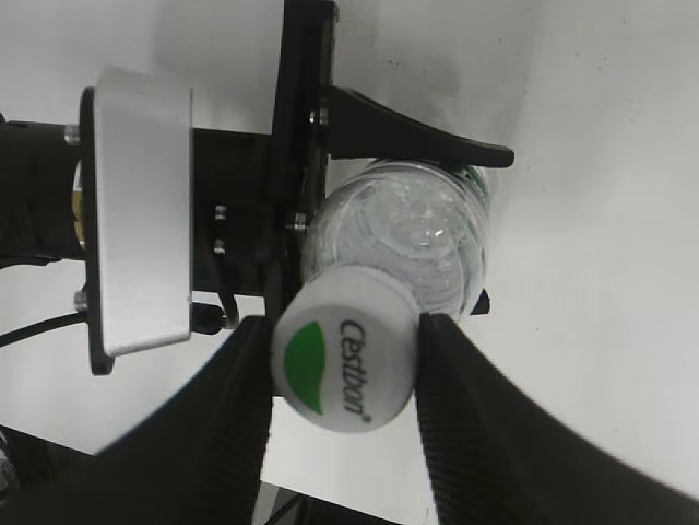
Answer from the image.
1. To aim at the white cap at (345,336), must I shift up or down in what my camera sees? Use a full sentence.
Pointing the TCP at the white cap at (345,336) means moving it in the image up.
2. How far do I shift left or right to line up with the bottle at (394,246)? Use a full sentence.
Relative to the jaws, the side-to-side position of the bottle at (394,246) is 0.014 m right.
3. How far ahead along the tool axis is the bottle at (394,246) from the TCP? Use a full sentence.
Ignoring sideways offset, the bottle at (394,246) is ahead of the fingertips along the tool axis by 0.031 m.
4. Estimate depth: the white cap at (345,336). Use a full sentence.
From the viewpoint of this photo, the white cap at (345,336) is 0.102 m away.
